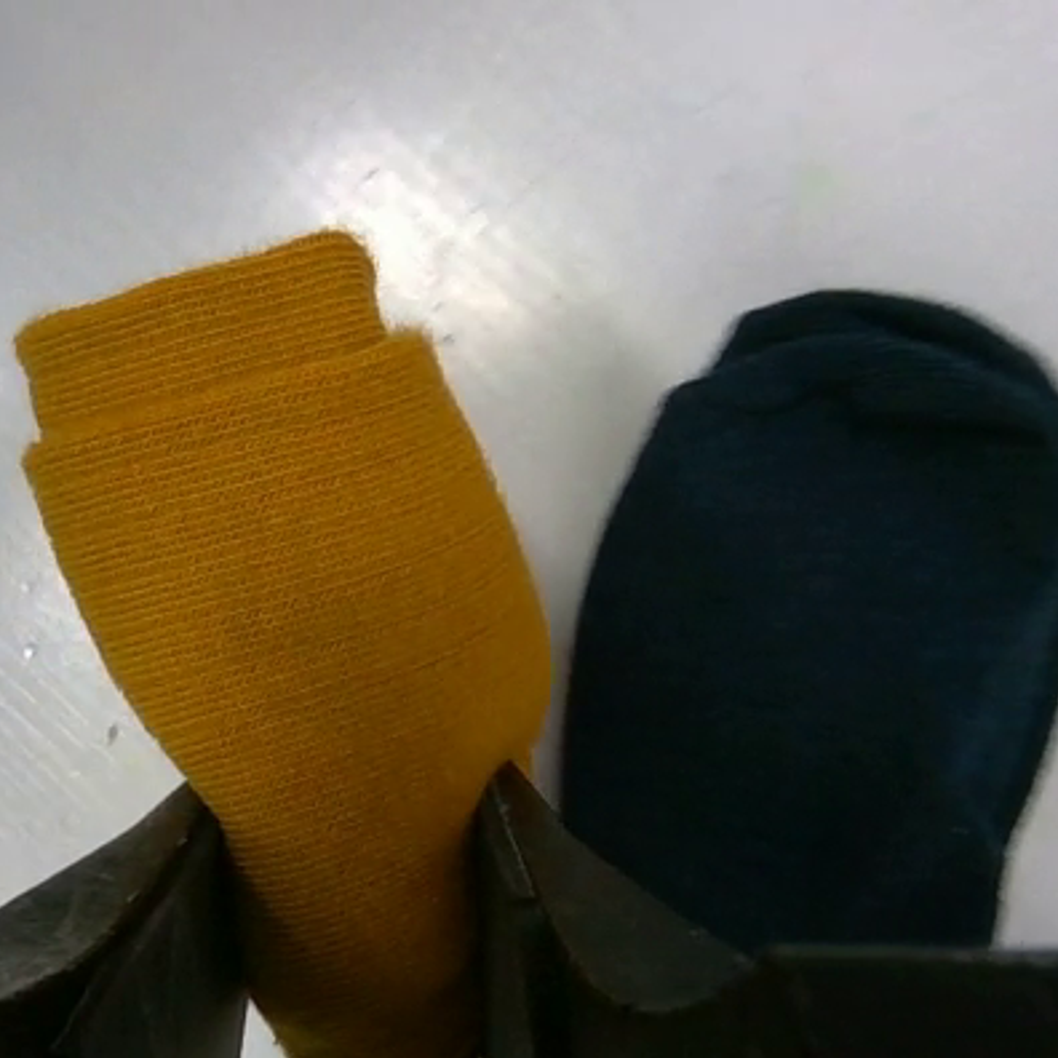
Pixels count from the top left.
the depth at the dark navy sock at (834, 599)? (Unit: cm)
Depth: 17.8 centimetres.
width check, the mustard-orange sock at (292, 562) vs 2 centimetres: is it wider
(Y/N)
Y
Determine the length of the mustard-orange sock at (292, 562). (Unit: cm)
Approximately 8.0 centimetres.
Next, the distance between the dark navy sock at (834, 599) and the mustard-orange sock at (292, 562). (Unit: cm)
The distance is about 11.4 centimetres.
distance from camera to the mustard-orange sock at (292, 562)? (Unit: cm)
It's 10.2 centimetres away.
